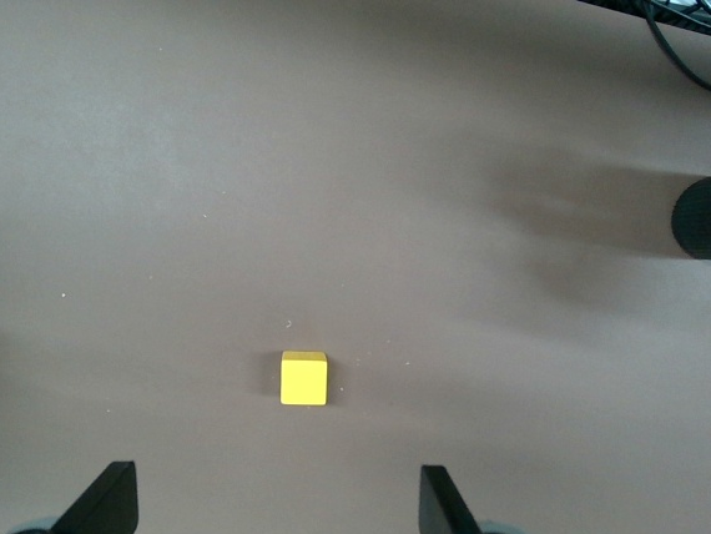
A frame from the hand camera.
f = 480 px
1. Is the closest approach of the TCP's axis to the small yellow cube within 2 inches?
No.
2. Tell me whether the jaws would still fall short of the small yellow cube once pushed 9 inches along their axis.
Yes.
